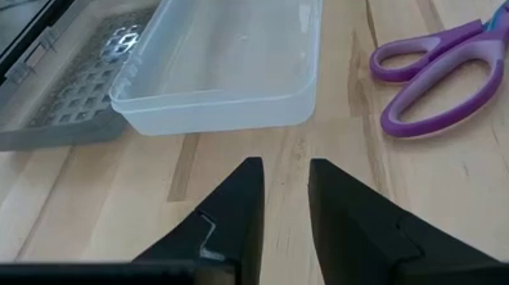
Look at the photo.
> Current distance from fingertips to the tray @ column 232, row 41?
24.6 cm.
